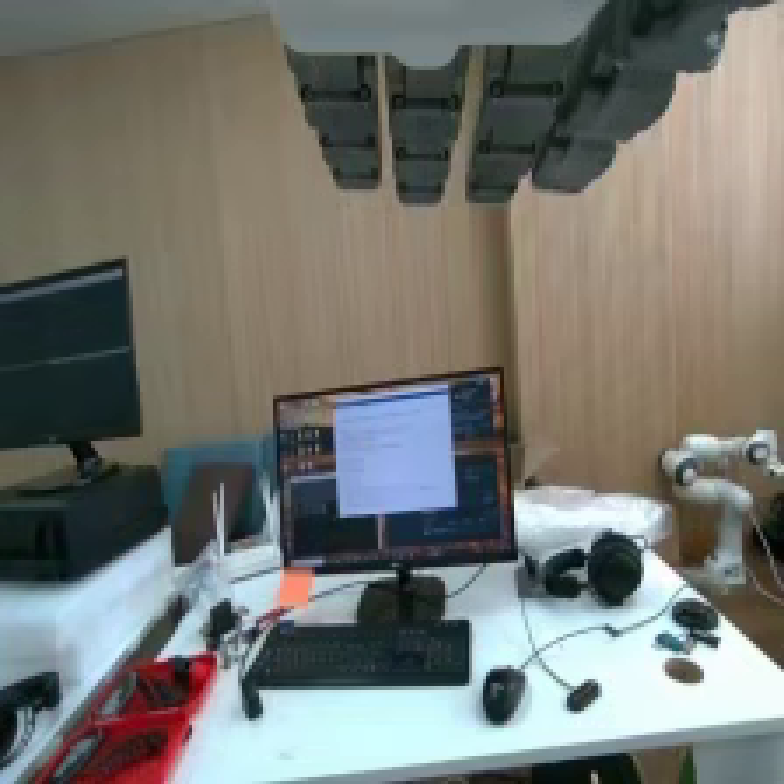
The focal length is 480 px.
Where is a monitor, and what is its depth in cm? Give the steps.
Position in the image: (397, 474)
Endpoints: (280, 491), (510, 472)
Apparent size = √((510 - 280)² + (491 - 472)²) = 231 px
Physical size ≈ 53.0 cm
Depth = focal length × physical size / apparent size = 480 × 53.0 / 231 = 110.1 cm
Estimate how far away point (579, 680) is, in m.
0.826
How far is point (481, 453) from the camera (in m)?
1.056
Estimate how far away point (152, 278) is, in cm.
275.8
